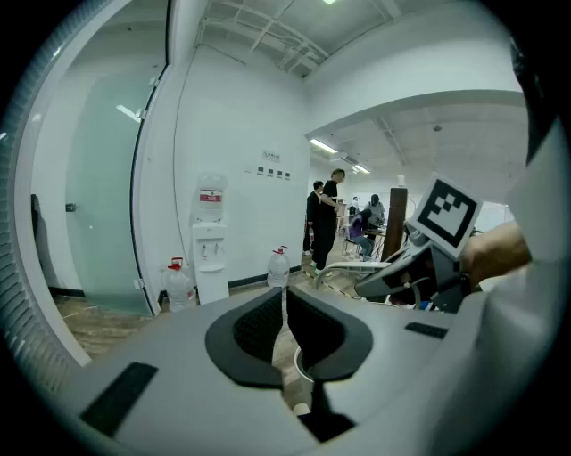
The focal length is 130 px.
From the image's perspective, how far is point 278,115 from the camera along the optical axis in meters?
1.396

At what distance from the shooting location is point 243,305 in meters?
0.074

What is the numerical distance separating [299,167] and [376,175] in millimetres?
4546

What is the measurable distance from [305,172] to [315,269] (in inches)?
58.69

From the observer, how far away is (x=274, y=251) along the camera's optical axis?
1.542 metres

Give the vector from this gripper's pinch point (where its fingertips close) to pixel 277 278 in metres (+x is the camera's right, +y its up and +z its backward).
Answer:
(-0.105, -0.573, -1.421)

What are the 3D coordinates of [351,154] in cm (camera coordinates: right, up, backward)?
(222.7, 238.5, -391.4)

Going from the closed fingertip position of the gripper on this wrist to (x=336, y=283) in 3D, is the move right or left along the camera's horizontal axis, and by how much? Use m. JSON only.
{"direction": "right", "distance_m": 0.690}

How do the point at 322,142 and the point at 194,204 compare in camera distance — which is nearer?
the point at 194,204

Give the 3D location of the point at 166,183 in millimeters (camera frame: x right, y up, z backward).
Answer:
(-1042, 376, -925)

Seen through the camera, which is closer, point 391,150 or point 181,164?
point 181,164

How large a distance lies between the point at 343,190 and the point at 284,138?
14.570 feet

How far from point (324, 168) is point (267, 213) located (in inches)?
134.89

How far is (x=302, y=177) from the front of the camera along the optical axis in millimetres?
1760

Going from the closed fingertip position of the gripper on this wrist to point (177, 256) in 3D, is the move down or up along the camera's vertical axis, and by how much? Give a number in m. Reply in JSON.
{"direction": "down", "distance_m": 0.247}

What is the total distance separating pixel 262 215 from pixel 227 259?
0.630 m

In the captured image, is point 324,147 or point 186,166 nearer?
point 186,166

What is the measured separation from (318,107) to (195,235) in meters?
2.186

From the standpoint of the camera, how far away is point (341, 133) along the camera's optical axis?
318.3 cm

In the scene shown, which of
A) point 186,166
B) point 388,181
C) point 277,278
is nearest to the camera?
point 186,166

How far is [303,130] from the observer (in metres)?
1.642

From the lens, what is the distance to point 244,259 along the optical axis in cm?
150.3

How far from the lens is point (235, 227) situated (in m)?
1.389

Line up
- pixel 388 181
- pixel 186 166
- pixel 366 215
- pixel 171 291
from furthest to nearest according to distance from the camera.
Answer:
pixel 388 181 > pixel 366 215 > pixel 186 166 > pixel 171 291

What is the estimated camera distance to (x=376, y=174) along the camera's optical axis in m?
4.491

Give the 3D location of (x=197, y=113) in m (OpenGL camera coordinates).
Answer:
(-0.842, 1.085, -0.930)

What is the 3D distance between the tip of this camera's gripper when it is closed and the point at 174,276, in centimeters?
123.9
